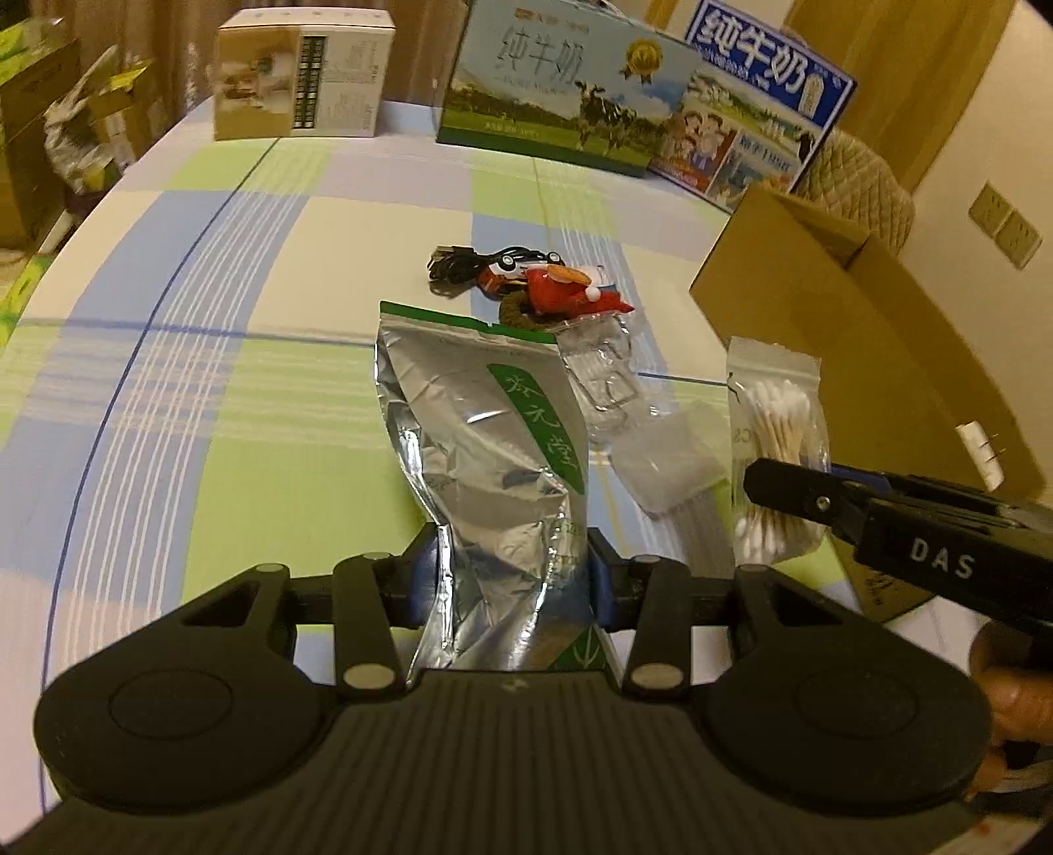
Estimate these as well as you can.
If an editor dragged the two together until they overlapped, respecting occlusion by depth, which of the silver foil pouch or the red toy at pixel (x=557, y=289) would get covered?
the red toy

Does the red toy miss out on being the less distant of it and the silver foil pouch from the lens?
yes

